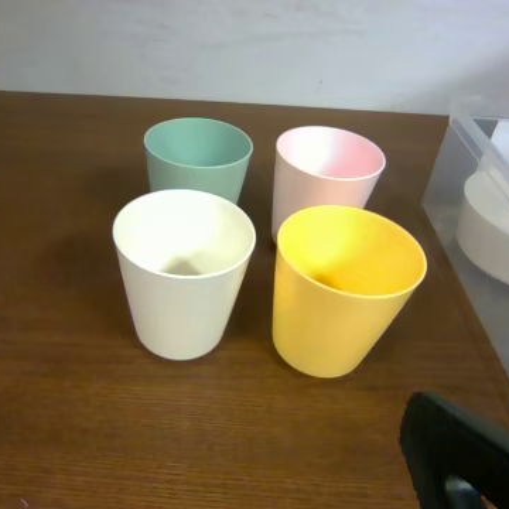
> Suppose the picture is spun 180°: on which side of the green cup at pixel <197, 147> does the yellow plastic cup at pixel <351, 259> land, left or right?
Left
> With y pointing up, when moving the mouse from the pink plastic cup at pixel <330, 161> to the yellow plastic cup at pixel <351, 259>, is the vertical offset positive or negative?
Negative
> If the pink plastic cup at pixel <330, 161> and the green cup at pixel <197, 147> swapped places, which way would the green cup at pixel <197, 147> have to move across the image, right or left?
Right
